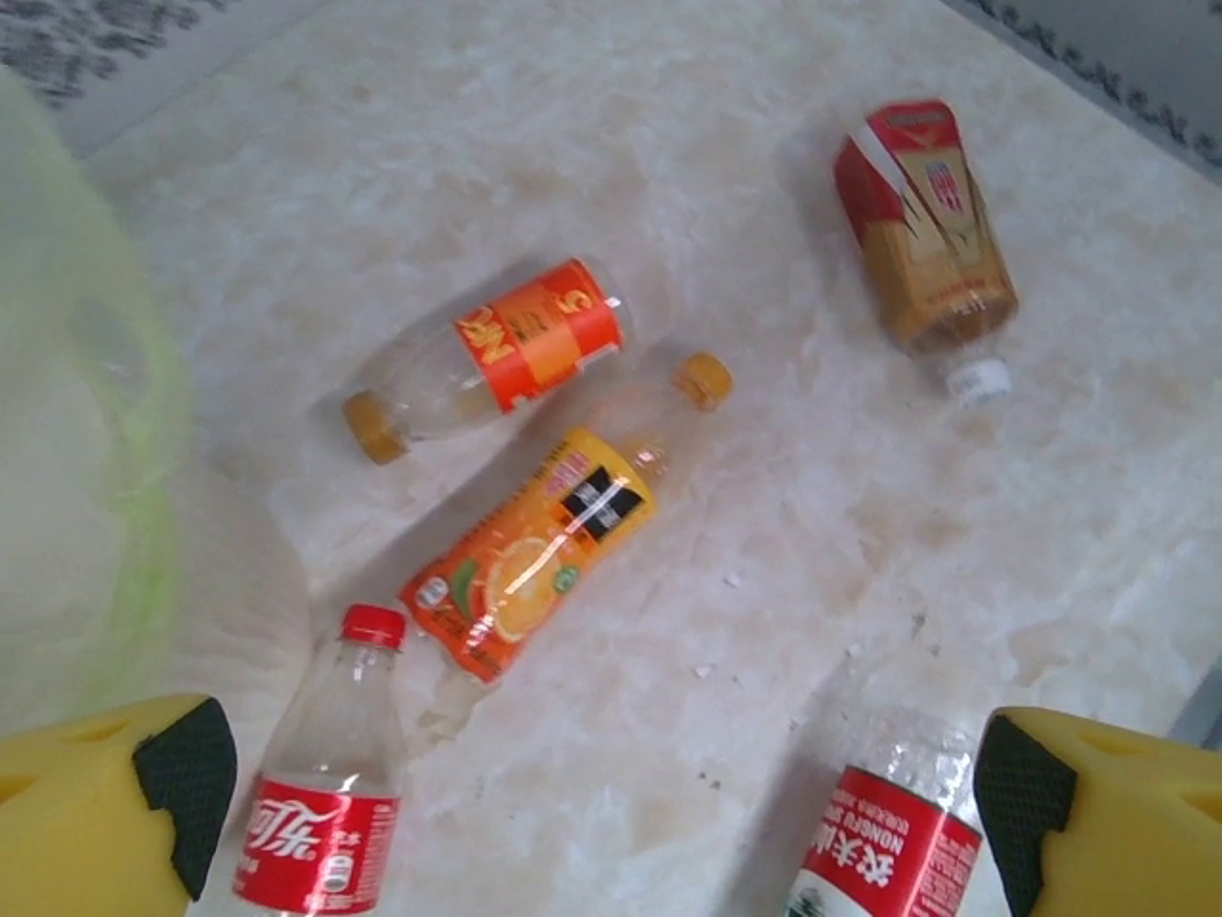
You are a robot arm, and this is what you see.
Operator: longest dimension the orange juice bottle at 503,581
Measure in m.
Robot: Approximately 0.200 metres
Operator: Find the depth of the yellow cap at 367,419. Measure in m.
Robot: Approximately 0.387 metres
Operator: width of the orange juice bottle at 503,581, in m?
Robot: Approximately 0.051 metres
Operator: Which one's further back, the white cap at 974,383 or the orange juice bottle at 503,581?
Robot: The white cap
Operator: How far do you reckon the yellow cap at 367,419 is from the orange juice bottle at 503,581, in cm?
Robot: Approximately 11.6 centimetres
